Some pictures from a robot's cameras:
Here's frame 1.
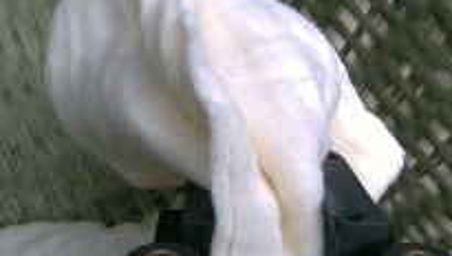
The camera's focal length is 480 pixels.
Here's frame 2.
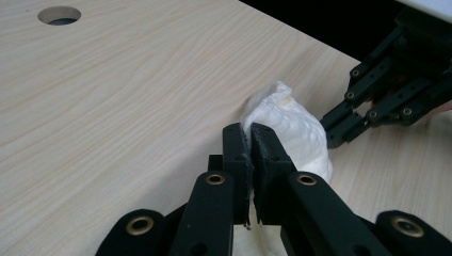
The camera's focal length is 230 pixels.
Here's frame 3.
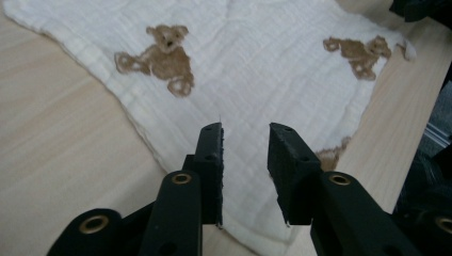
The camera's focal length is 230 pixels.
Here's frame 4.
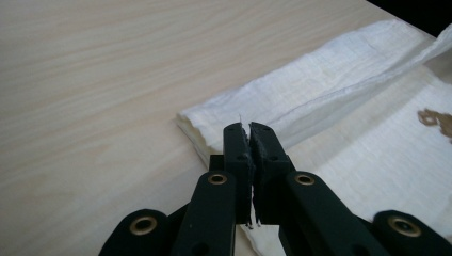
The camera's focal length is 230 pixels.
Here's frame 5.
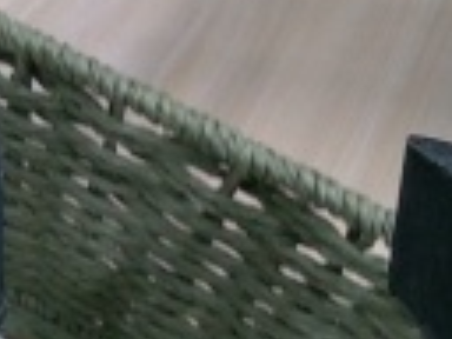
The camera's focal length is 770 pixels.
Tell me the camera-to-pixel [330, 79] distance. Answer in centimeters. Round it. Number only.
34
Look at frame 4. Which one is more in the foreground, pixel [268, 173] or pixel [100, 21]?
pixel [268, 173]
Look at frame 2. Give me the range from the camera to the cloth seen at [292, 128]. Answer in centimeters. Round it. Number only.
16
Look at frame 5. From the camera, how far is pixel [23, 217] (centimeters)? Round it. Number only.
21
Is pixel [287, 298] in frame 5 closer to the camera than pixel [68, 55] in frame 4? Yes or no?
Yes.
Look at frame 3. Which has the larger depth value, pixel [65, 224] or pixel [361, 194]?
pixel [65, 224]
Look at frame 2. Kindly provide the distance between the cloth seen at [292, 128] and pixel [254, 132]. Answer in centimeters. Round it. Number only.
5
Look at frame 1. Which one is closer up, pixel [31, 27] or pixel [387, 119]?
pixel [387, 119]
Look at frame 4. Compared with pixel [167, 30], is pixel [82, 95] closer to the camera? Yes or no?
Yes.
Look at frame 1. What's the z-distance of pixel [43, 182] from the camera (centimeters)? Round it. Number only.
20
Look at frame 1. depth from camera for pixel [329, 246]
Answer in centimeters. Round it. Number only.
8
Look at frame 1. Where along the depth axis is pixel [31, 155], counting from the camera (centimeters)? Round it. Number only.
20
